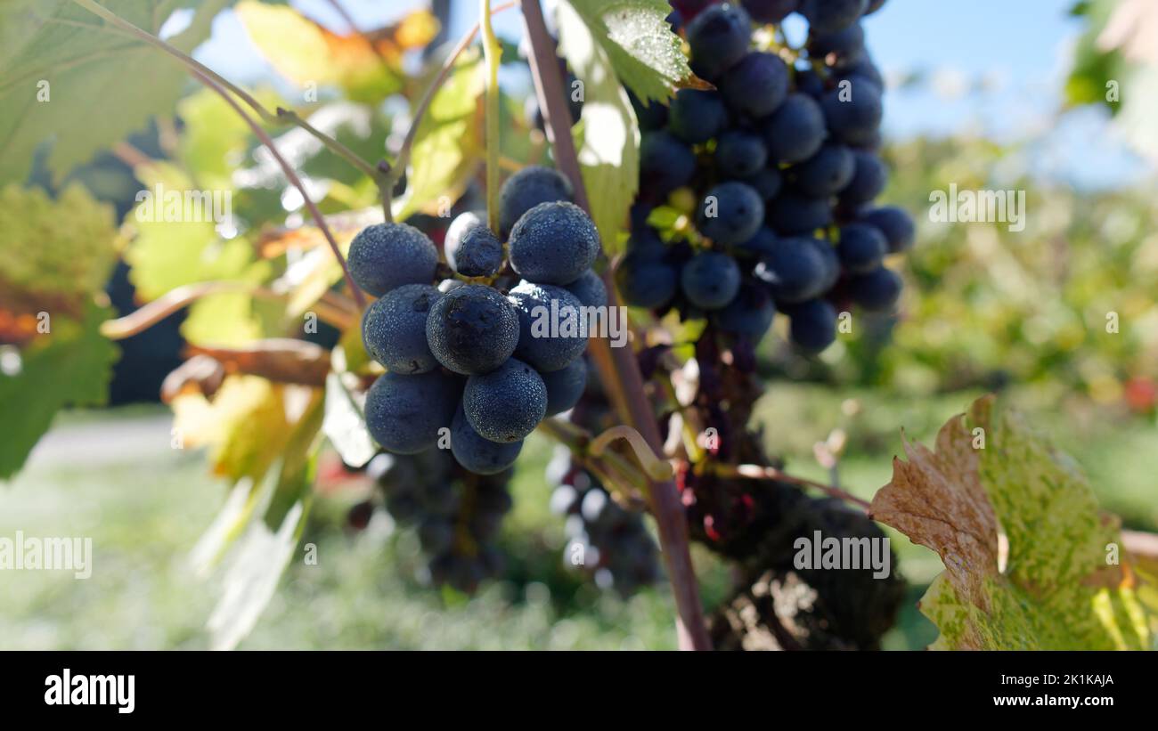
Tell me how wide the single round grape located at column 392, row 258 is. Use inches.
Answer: Approximately 0.6in.
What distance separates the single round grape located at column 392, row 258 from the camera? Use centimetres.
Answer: Approximately 16.2cm.
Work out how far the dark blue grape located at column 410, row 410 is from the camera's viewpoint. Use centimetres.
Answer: Approximately 15.9cm.
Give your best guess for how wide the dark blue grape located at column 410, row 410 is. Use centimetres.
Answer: Approximately 1.7cm.
